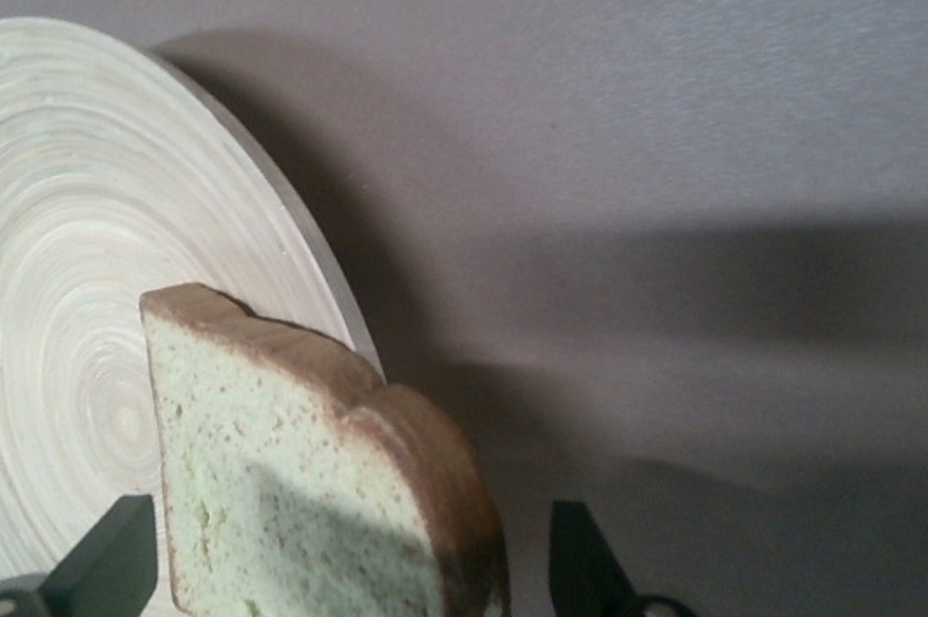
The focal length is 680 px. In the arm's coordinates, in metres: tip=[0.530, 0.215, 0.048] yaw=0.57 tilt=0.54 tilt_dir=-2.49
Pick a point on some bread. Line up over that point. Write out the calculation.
Bread: at (320, 522)
Where the gripper would land: (359, 518)
Gap right in the image: about -0.006 m
Gap up in the image: about 0.002 m
Image right, in the arm's axes = (cos(yaw), sin(yaw)) = (cos(0.57), sin(0.57)) = (0.842, 0.540)
Image up, in the arm's axes = (-sin(yaw), cos(yaw)) = (-0.540, 0.842)
Move = gap right * image right + gap up * image up = -0.006 * (0.842, 0.540) + 0.002 * (-0.540, 0.842) = (-0.006, -0.002) m
New position = tip + move = (0.530, 0.215) + (-0.006, -0.002) = (0.524, 0.213) m
Length of the move = sqrt((-0.006)^2 + (-0.002)^2) = 0.006 m
Lined up to begin with (within 0.02 m)? 0.006 < 0.02, so yes
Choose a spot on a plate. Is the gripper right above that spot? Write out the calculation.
Plate: at (16, 305)
Where the gripper would land: (359, 518)
Gap right in the image: about -0.209 m
Gap up in the image: about 0.026 m
Image right, in the arm's axes = (cos(yaw), sin(yaw)) = (cos(0.57), sin(0.57)) = (0.842, 0.540)
Image up, in the arm's axes = (-sin(yaw), cos(yaw)) = (-0.540, 0.842)
Move = gap right * image right + gap up * image up = -0.209 * (0.842, 0.540) + 0.026 * (-0.540, 0.842) = (-0.190, -0.091) m
New position = tip + move = (0.530, 0.215) + (-0.190, -0.091) = (0.340, 0.124) m
Length of the move = sqrt((-0.190)^2 + (-0.091)^2) = 0.211 m
Lined up (within 0.02 m)? 0.211 >= 0.02, so no
